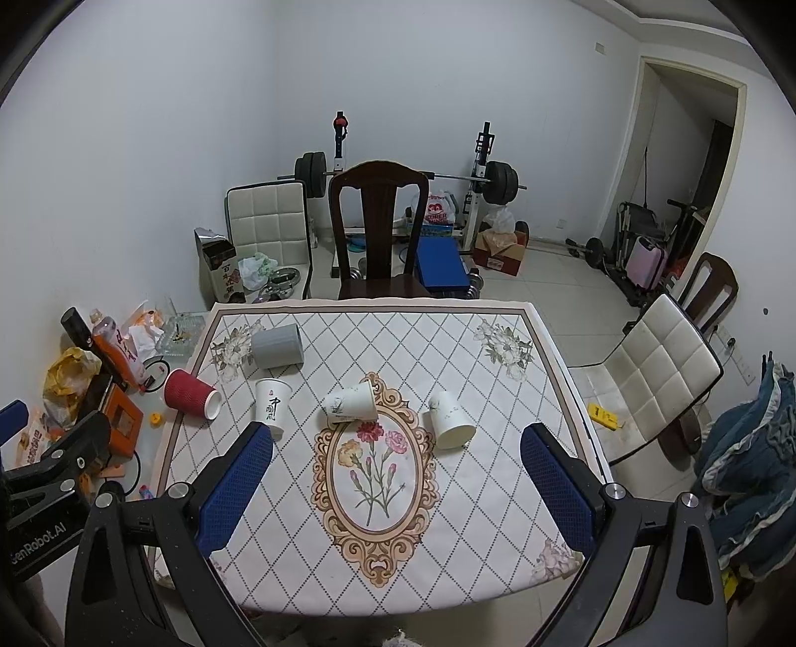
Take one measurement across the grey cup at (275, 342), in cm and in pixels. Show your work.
Physical span: about 8.0 cm
Edges: (274, 328), (279, 366)
Apparent span = sqrt((279 - 274)^2 + (366 - 328)^2) = 38 px
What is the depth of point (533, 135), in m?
1.89
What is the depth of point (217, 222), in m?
1.19
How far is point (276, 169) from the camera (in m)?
1.93
